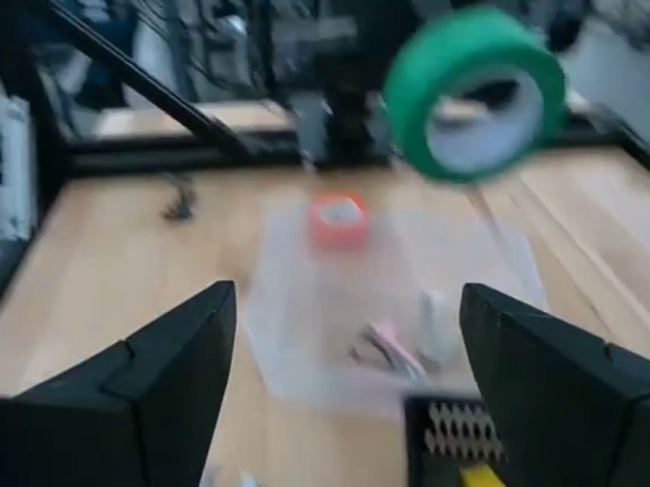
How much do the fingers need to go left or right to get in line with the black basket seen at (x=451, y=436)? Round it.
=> My estimate is 8 cm right.
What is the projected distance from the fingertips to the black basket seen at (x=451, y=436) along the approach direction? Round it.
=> The black basket seen at (x=451, y=436): 14 cm.
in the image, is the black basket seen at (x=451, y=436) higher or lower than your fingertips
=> In the image, the black basket seen at (x=451, y=436) appears lower than the fingertips.
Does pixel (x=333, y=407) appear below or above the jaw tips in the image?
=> In the image, pixel (x=333, y=407) is below the jaw tips.
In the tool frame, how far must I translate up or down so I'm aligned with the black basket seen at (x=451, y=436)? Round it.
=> The gripper should go 18 cm down.
